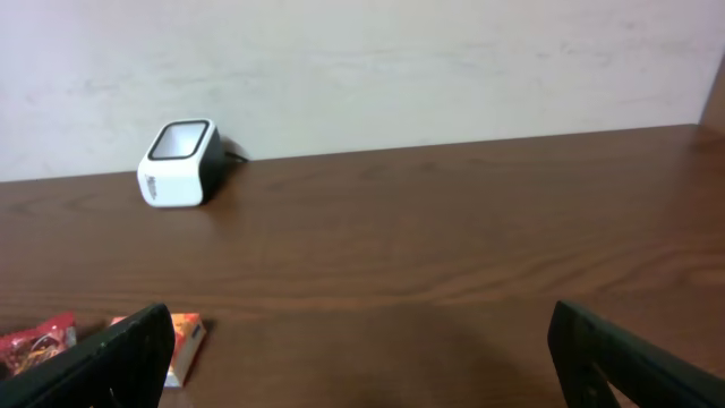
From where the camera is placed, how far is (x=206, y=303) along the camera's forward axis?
0.334 meters

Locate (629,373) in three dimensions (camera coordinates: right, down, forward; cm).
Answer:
(5.0, 3.2, 6.8)

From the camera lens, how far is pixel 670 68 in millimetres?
517

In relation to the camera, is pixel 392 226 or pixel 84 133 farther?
pixel 84 133

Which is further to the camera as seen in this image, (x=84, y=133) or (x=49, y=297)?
(x=84, y=133)

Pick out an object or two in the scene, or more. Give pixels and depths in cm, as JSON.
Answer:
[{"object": "pale wall", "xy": [453, 68], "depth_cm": 51.9}]

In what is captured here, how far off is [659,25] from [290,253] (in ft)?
1.863

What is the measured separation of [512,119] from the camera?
1.825ft

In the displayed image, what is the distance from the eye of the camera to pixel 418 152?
1.828 feet

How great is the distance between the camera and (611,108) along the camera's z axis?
21.47 inches

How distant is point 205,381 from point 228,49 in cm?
42.9

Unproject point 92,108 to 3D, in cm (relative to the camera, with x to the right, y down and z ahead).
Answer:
(-40.8, -14.4, 55.7)

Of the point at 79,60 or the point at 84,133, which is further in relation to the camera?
the point at 84,133

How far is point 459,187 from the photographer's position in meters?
0.461

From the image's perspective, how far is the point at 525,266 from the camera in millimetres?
331

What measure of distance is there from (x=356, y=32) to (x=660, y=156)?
43.5 cm

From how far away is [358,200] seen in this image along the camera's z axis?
45.9 cm

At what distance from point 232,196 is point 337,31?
0.266 metres
